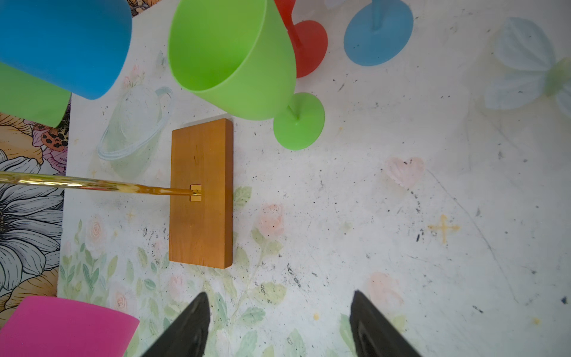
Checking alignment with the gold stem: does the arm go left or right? left
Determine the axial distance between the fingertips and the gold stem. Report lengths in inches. about 4.8 in
